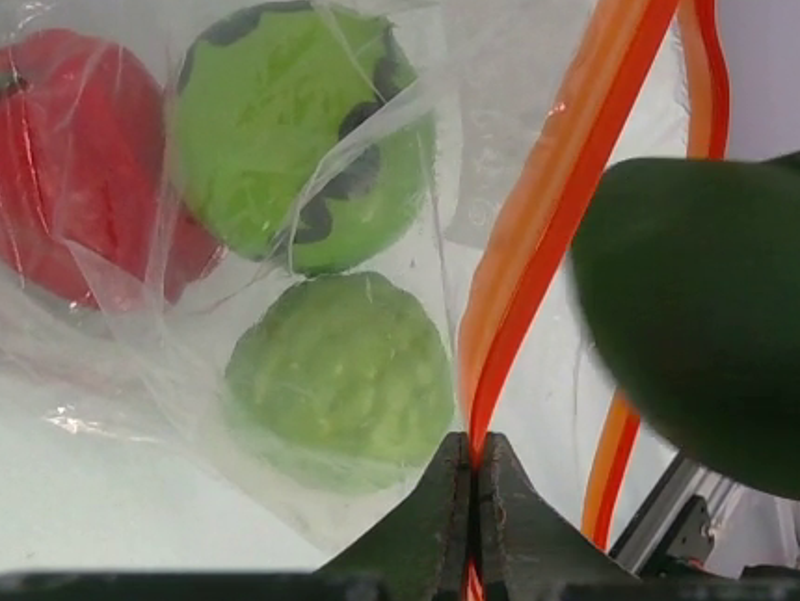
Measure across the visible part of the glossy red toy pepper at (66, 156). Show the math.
Physical size ≈ 9.0 cm
Edge pixels: (14, 268), (119, 47)
Apparent size = sqrt((119 - 14)^2 + (268 - 47)^2) = 245 px
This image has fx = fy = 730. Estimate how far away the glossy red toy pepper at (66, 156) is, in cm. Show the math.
Depth = focal length * physical size / apparent size = 730 * 9.0 / 245 = 26.8 cm
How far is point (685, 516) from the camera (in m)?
0.70
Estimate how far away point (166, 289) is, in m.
0.28
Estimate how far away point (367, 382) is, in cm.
27.3
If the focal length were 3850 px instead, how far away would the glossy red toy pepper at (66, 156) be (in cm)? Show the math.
Depth = focal length * physical size / apparent size = 3850 * 9.0 / 245 = 141.4 cm
